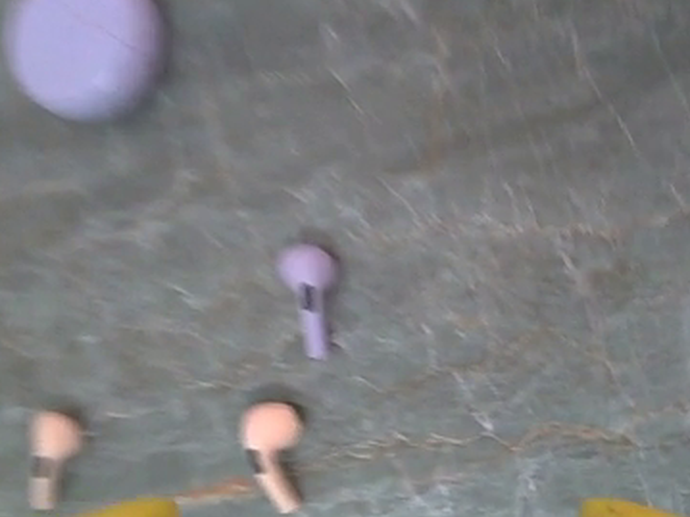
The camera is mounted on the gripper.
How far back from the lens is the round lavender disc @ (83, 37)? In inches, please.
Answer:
It's 8.9 inches away.
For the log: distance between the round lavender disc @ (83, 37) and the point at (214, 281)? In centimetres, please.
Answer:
The distance is about 8.3 centimetres.
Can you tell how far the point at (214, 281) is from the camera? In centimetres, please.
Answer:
I'd estimate 23.4 centimetres.
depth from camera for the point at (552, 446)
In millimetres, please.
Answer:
Its depth is about 202 millimetres.
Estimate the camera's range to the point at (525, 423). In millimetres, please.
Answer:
Roughly 204 millimetres from the viewpoint.
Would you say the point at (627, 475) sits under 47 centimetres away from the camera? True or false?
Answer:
true
